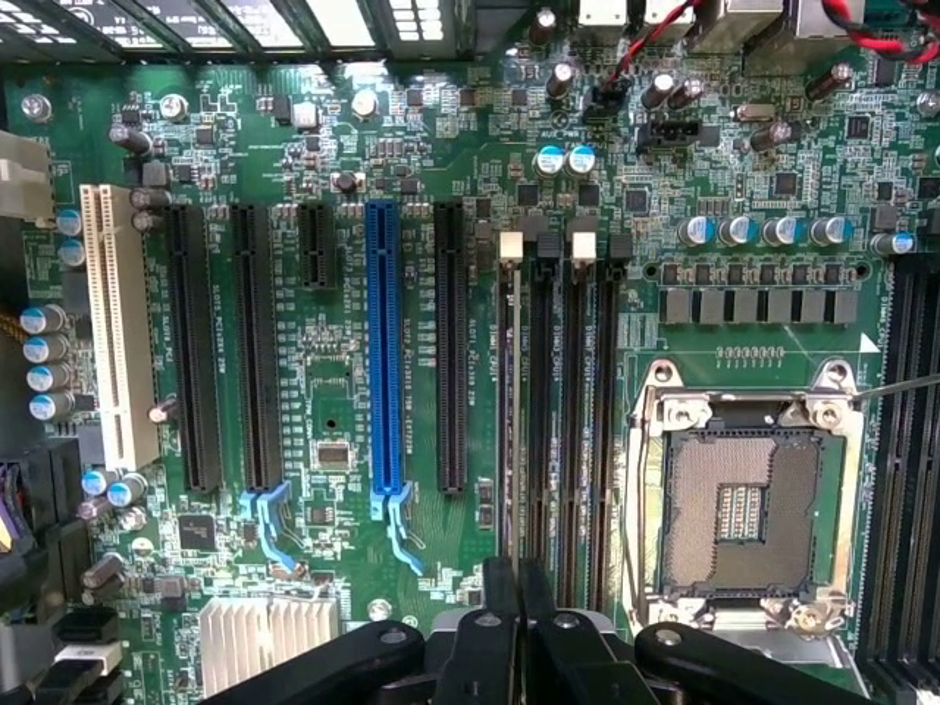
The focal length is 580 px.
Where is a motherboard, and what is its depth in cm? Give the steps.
Location: (379, 326)
Endpoints: (33, 367), (886, 353)
Size in pixels = √((886 − 33)² + (367 − 353)²) = 853 px
Actual size ≈ 27.1 cm
Depth = focal length × actual size / size in pixels = 580 × 27.1 / 853 = 18.4 cm
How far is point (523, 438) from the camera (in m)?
0.189
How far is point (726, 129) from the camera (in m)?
0.176
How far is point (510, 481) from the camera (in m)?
0.189
